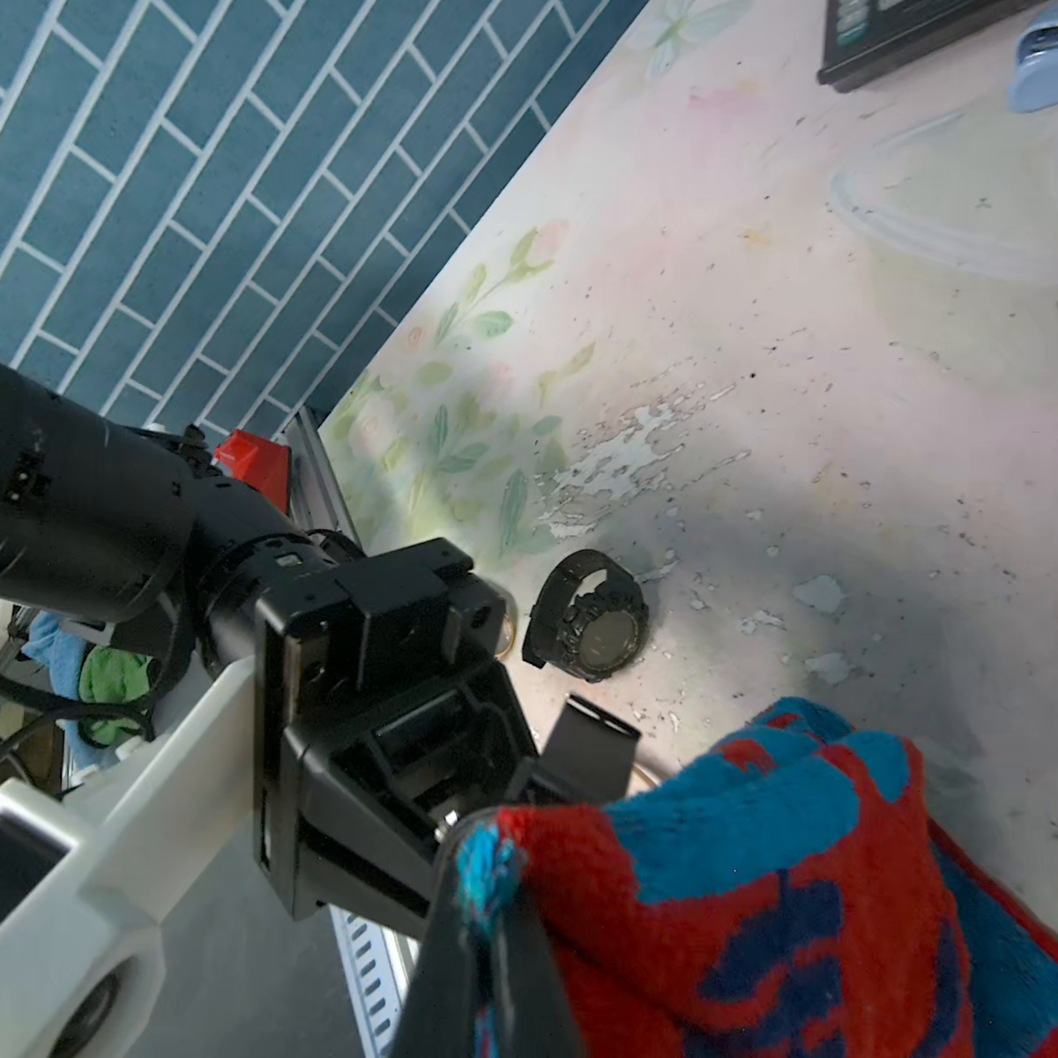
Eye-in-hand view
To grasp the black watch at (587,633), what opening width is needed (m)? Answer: Looks like 0.066 metres.
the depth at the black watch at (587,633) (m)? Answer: Depth: 0.337 metres.
